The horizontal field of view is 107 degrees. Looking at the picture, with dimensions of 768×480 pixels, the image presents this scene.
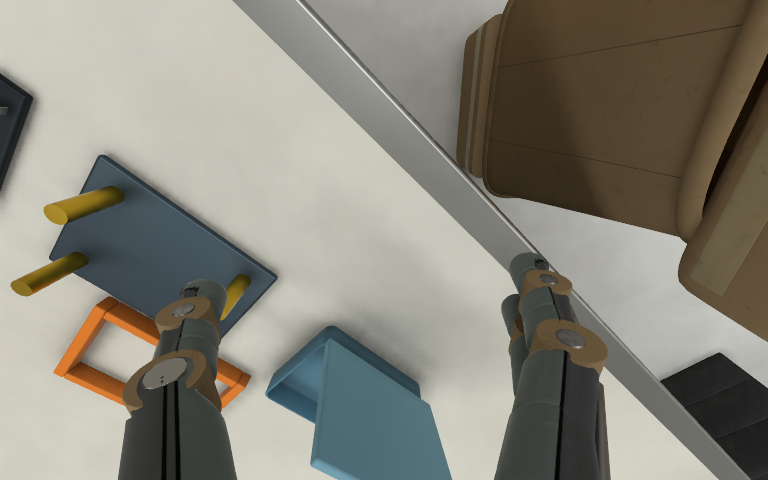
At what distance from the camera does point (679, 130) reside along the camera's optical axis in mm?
302

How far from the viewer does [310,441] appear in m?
0.423

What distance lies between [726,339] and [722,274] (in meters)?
1.875

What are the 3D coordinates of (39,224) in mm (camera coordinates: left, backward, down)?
(331, -275, -15)

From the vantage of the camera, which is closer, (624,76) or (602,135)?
(624,76)

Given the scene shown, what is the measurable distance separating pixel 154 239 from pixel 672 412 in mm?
655

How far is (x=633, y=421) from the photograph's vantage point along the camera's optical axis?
0.392m

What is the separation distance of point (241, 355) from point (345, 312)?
14.7 centimetres

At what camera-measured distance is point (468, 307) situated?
31.1 centimetres

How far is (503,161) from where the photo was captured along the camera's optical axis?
724 millimetres

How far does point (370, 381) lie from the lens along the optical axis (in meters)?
0.283

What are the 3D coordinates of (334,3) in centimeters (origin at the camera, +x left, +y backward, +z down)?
(15.1, -87.4, -72.1)

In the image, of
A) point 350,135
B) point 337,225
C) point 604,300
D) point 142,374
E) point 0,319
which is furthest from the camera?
point 604,300

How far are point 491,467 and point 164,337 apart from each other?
539 mm

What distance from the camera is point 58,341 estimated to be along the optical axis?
0.342 metres

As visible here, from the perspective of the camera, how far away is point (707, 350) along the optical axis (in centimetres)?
147.2

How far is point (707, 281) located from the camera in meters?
0.288

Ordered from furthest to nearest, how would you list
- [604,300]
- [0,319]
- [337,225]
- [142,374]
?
[604,300]
[0,319]
[337,225]
[142,374]

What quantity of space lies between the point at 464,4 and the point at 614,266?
1201 millimetres

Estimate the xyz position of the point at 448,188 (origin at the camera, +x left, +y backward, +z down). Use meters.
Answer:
(-0.057, -0.254, -0.046)

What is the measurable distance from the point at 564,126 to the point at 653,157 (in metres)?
0.177

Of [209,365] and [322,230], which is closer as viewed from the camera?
[209,365]

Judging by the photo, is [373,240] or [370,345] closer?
[373,240]
